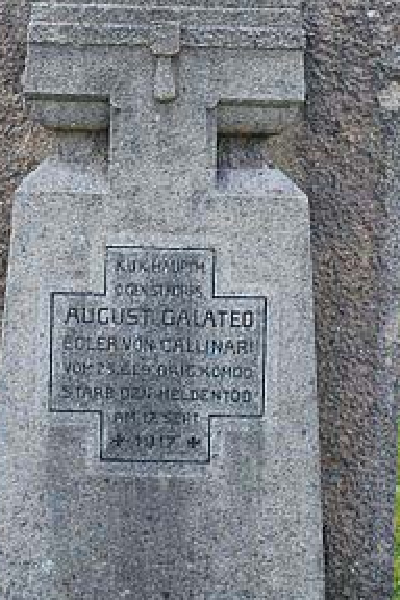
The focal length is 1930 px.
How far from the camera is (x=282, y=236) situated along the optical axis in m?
3.85

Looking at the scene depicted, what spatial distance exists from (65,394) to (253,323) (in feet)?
1.33

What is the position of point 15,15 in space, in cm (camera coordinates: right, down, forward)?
(-40, -61, 413)

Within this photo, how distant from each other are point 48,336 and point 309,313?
1.72 feet

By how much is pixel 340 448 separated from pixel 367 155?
26.0 inches

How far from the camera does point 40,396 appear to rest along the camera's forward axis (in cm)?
388

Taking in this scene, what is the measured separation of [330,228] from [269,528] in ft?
2.36

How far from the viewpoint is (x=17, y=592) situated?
13.0ft

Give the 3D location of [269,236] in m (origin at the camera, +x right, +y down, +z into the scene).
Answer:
(0.14, -0.13, 3.84)

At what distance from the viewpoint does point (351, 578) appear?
439 cm

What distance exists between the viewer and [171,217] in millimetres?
3835

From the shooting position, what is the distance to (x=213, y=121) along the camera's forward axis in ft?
12.5

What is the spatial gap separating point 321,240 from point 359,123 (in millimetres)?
270

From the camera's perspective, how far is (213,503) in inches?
154

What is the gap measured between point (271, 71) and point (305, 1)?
40cm

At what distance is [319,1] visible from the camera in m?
4.15

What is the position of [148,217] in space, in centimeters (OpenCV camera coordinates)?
(-10, -16, 383)

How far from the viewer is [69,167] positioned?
387 cm
